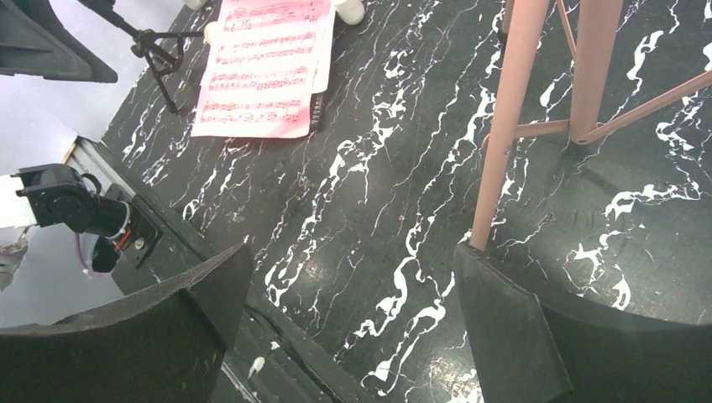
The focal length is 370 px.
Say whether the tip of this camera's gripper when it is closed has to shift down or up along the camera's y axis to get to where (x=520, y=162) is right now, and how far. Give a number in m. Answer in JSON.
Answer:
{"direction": "up", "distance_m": 0.060}

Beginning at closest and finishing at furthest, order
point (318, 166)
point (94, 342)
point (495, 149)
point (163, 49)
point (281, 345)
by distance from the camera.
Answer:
point (94, 342), point (495, 149), point (281, 345), point (318, 166), point (163, 49)

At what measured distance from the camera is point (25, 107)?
0.700m

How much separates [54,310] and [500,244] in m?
0.747

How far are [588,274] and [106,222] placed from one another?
639 millimetres

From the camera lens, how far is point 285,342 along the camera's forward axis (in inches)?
16.19

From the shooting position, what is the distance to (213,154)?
566 millimetres

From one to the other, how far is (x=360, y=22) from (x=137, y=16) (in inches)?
21.84

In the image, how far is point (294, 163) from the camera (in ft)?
1.586

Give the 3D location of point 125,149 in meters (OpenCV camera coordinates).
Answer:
(-0.445, -0.107, 0.695)

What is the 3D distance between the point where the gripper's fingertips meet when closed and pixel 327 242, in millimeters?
276

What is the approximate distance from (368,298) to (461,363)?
109mm

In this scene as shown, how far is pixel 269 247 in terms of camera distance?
460 mm

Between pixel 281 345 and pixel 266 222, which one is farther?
pixel 266 222

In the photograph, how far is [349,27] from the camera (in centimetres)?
51.4

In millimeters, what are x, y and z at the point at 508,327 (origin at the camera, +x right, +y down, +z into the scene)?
(41, 32, 97)

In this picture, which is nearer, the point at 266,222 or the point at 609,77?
the point at 609,77

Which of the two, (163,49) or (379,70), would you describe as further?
(163,49)

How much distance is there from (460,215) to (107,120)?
77.1cm

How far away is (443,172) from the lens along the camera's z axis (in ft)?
1.258

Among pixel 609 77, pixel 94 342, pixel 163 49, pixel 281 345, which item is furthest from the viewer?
pixel 163 49

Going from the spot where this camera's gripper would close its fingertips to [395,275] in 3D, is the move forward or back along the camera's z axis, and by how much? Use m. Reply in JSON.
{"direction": "forward", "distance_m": 0.225}

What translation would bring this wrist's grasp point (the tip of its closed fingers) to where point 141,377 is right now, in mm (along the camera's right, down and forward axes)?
(-42, 16, -76)

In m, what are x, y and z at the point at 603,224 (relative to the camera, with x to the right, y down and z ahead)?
(0.208, 0.016, 0.304)

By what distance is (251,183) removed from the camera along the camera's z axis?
508 mm

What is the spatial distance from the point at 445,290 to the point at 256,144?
0.338 meters

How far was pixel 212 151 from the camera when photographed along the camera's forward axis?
0.570m
